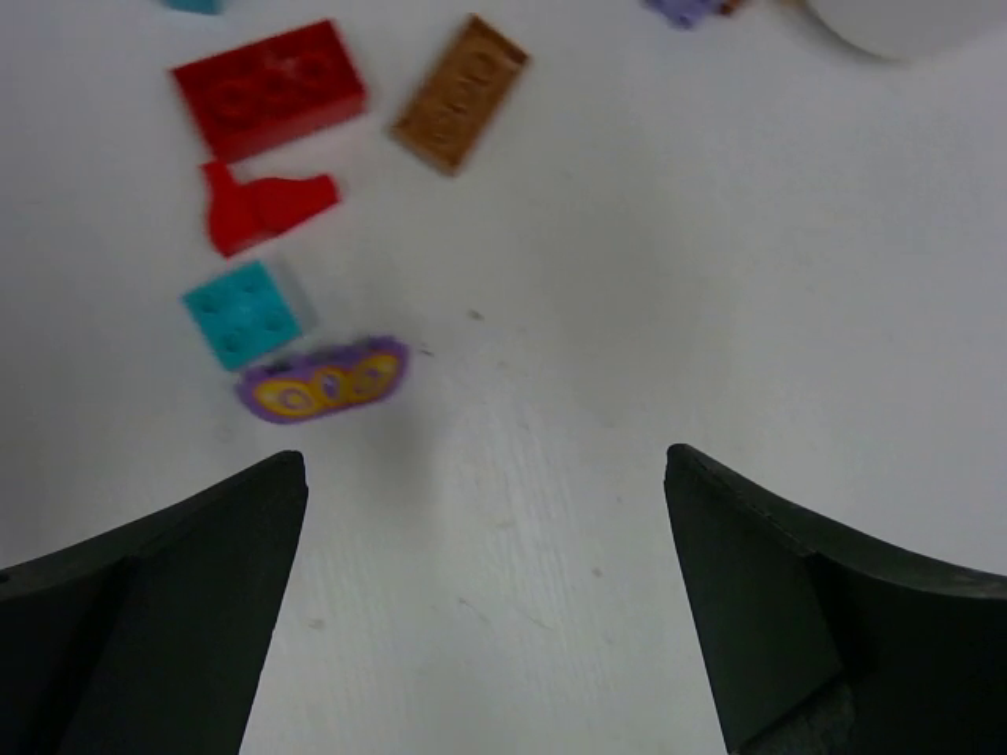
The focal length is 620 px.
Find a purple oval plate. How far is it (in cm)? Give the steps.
Location: (323, 383)
Opposite edges: (242, 403), (408, 360)
Span in the image = sqrt((408 - 242)^2 + (403 - 360)^2) = 171 px
Actual span: about 6.1 cm
Depth = focal length * actual span / span in the image = 620 * 6.1 / 171 = 22.1 cm
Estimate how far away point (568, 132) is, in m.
0.286
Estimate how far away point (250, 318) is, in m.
0.231
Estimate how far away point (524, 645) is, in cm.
27.4
